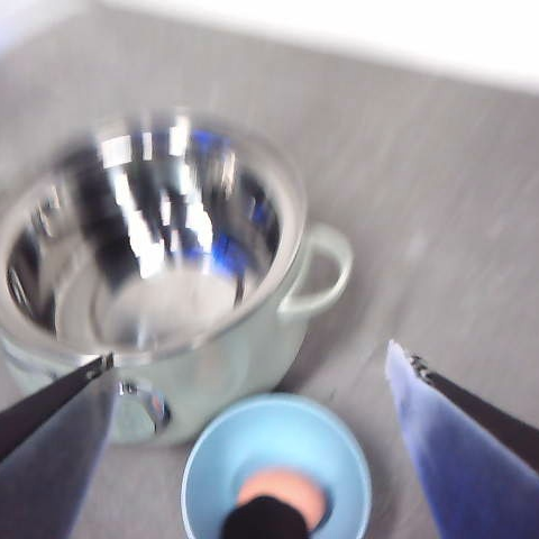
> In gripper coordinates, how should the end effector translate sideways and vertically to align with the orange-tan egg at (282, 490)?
right by 1.7 centimetres / down by 18.8 centimetres
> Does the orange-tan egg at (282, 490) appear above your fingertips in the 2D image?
no
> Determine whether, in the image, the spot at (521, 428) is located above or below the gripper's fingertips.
below
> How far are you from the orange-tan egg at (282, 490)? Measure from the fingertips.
~23.9 centimetres
